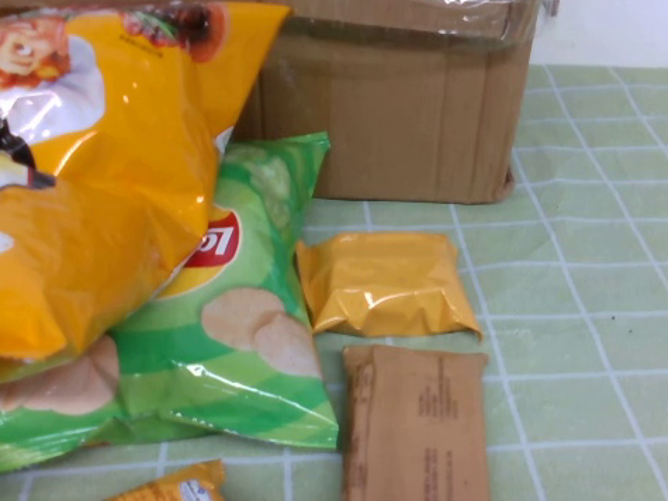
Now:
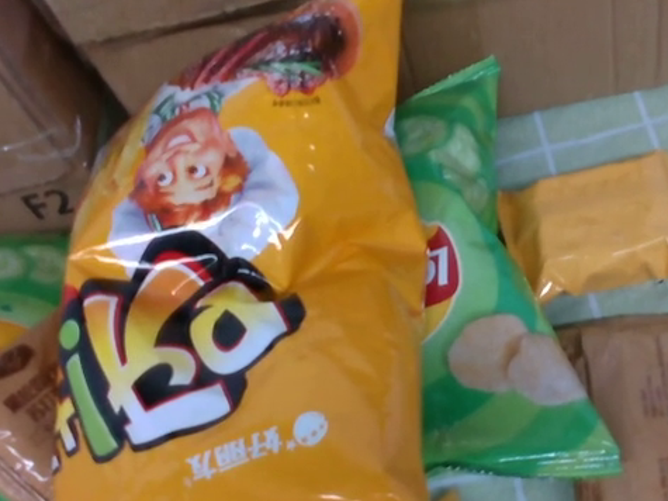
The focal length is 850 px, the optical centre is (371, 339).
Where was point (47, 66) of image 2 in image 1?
out of view
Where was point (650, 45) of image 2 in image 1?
[468, 158]
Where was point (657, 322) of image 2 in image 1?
[442, 352]
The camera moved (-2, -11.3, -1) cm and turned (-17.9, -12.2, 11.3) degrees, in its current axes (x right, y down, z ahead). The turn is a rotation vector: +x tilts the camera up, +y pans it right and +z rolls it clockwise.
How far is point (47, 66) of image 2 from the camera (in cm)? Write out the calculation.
In image 1: out of view, so can't triangulate
Depth by eye ≈ 39.6 cm
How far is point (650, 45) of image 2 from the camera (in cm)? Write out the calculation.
In image 1: (468, 158)
Lens distortion: small
Without the rotation = (468, 158) rotated by (17.9, 12.2, -11.3) degrees = (611, -206)
Parallax in y = -206 − 45 = -251 px
Pixels from centre = -206 − 339 = -545 px
Depth = (focal length × move down − pixels from centre × move ahead) ÷ parallax = (850 × (-11.3) − (-545) × (-1)) ÷ (-251) = (-9605 − 545) ÷ (-251) = -10150 ÷ (-251) = 40.4 cm
